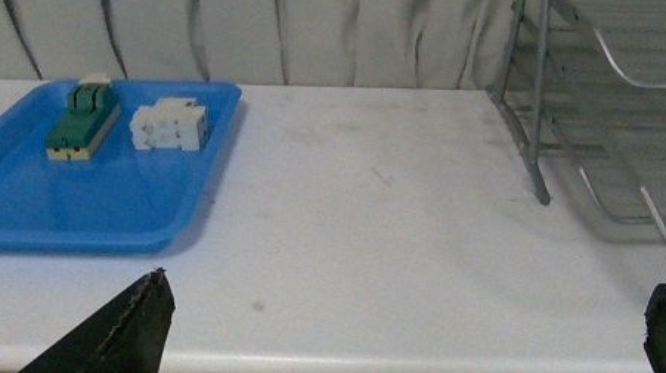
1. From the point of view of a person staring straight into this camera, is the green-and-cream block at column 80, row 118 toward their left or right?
right
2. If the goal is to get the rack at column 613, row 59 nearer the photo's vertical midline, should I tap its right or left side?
right
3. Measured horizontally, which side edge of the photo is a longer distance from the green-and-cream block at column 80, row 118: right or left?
right
